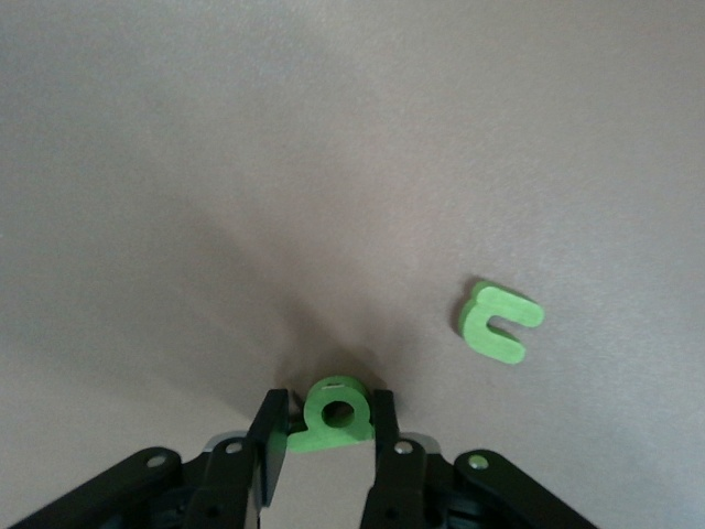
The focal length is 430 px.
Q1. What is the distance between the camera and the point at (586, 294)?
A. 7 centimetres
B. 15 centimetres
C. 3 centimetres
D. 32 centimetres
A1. B.

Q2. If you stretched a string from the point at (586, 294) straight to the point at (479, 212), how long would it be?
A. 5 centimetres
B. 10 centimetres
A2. A.

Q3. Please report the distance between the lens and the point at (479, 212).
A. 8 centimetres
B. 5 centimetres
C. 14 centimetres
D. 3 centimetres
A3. C.

